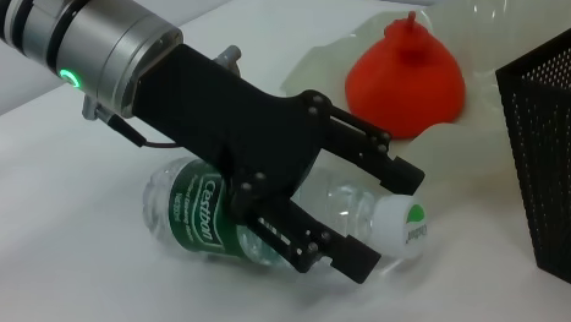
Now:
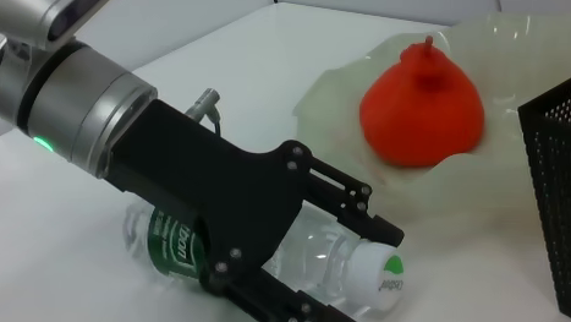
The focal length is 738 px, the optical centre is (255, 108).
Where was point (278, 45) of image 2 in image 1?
[264, 28]
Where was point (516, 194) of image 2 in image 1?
[496, 160]
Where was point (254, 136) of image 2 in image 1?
hidden
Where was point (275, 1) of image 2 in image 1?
out of view
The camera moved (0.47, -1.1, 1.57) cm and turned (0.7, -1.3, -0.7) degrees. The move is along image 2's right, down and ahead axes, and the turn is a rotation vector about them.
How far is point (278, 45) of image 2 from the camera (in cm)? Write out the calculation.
Match in image 1: (264, 28)
Lens distortion: small
Without the rotation = (264, 28) rotated by (-0.7, 1.3, 0.7) degrees = (282, 37)
Shift in y = 37 − 45 = -8 px, too small to triangulate
Depth by eye ≈ 84.8 cm
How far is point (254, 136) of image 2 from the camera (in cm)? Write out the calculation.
Match in image 1: hidden, so can't triangulate
Depth by eye ≈ 64.9 cm
